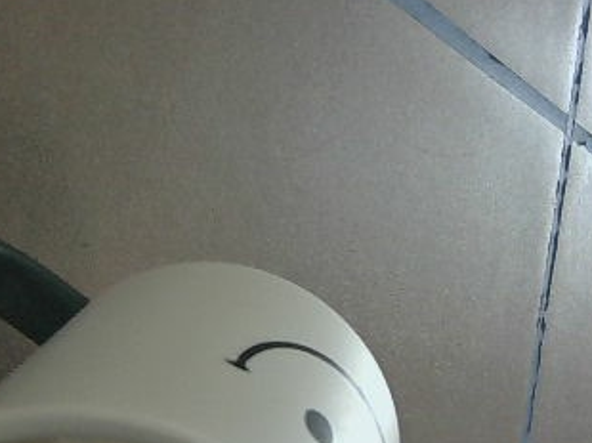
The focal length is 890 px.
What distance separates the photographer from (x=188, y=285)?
0.577 feet

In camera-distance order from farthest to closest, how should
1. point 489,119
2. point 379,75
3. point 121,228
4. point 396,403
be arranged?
point 489,119 → point 396,403 → point 379,75 → point 121,228

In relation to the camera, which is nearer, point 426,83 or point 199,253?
point 199,253

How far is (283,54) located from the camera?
0.288 metres

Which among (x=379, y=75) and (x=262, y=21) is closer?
(x=262, y=21)

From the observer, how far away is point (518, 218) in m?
0.436

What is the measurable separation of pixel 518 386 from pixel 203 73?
0.873 ft

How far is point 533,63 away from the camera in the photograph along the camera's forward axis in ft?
1.438

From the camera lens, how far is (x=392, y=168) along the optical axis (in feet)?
1.127

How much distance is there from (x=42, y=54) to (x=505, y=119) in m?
0.257

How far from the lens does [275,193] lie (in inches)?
11.43

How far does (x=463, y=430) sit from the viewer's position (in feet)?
1.326

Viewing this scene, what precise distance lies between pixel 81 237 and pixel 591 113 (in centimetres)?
35.8

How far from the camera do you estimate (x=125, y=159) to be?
240 millimetres

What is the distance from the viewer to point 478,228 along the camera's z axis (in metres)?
0.402

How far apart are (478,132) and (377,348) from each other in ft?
0.375

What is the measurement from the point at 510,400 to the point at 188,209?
0.245 meters

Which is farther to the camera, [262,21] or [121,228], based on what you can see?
[262,21]

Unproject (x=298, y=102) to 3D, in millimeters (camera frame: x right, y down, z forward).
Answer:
(1, -40, 296)

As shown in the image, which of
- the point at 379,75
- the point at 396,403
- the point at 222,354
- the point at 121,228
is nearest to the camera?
the point at 222,354

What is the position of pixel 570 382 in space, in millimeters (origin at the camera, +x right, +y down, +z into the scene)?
(154, 90, 501)

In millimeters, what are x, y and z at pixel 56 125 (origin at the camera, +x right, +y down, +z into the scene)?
(-60, -24, 222)

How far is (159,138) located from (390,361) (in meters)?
0.150
